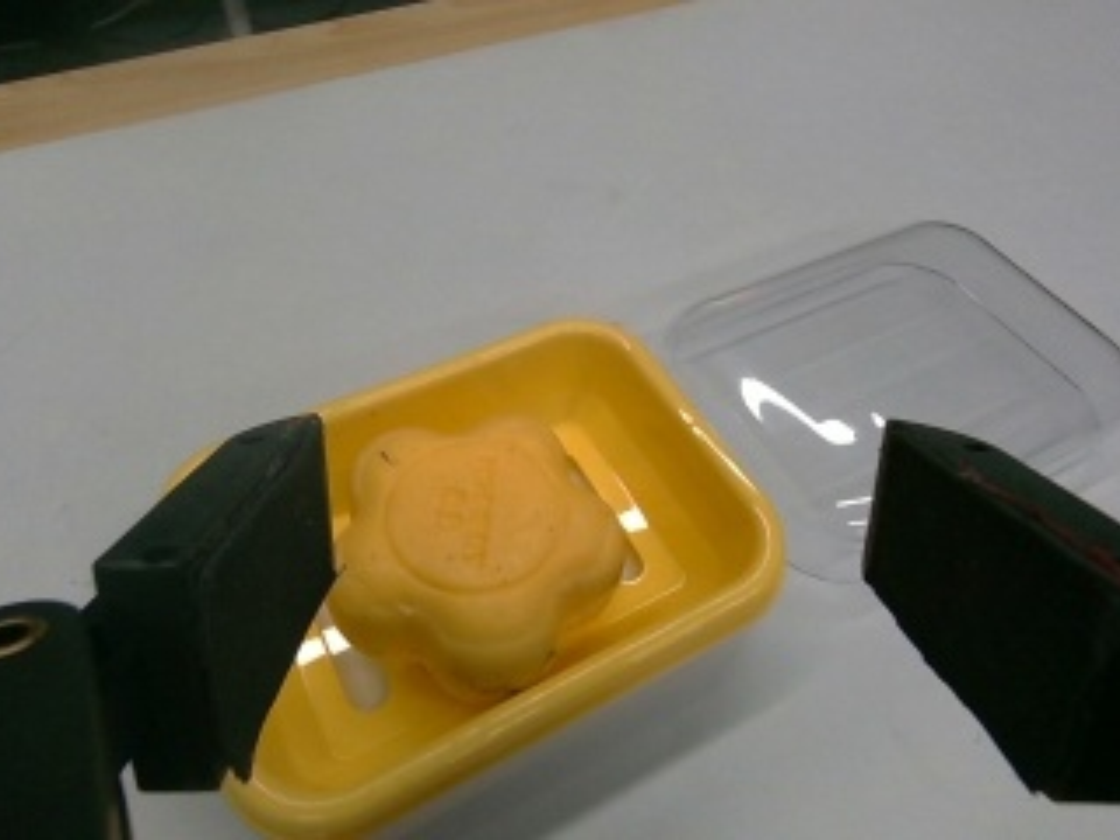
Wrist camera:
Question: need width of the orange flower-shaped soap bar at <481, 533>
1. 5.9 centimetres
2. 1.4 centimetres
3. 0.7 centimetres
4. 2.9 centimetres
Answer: 1.

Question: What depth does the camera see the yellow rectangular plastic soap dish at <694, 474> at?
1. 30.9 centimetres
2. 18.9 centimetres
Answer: 2.

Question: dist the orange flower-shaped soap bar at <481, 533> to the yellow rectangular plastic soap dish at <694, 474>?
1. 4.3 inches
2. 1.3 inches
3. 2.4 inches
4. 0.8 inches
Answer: 3.

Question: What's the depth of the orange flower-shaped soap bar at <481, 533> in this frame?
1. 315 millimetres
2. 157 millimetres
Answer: 2.

